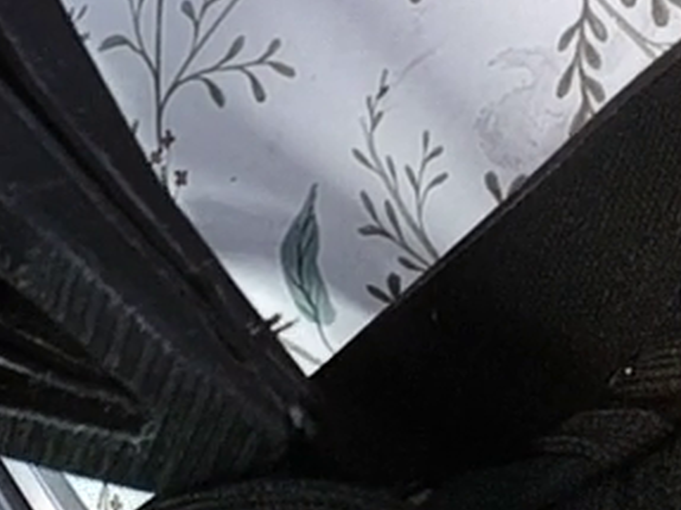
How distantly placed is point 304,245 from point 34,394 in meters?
0.082

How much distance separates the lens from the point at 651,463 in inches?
3.17

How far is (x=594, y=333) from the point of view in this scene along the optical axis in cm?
9.9

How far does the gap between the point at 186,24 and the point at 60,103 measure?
0.358 feet

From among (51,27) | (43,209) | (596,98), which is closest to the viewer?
(43,209)

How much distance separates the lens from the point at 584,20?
5.57 inches

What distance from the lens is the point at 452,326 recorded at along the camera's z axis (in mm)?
114

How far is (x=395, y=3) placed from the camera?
0.533 feet

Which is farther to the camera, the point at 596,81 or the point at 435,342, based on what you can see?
the point at 596,81

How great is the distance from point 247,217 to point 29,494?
10.1cm

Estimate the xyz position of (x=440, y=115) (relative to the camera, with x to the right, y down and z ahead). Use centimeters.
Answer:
(1.9, -2.7, 15.5)

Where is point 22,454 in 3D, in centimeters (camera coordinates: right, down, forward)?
(-3.8, 2.5, 9.2)

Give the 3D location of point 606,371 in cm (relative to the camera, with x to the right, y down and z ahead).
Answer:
(3.2, 1.5, 9.5)

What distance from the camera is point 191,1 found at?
192mm

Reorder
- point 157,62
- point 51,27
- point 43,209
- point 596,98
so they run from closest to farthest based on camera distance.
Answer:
point 43,209 < point 51,27 < point 596,98 < point 157,62

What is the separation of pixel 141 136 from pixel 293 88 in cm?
4.5

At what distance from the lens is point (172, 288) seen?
8.6 cm

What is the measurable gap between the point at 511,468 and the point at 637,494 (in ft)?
0.056

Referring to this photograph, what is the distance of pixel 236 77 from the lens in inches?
7.13

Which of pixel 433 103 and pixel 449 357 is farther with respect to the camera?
pixel 433 103

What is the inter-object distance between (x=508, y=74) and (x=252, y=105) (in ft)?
0.196

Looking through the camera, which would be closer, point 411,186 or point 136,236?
point 136,236

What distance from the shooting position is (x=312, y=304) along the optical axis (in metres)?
0.164
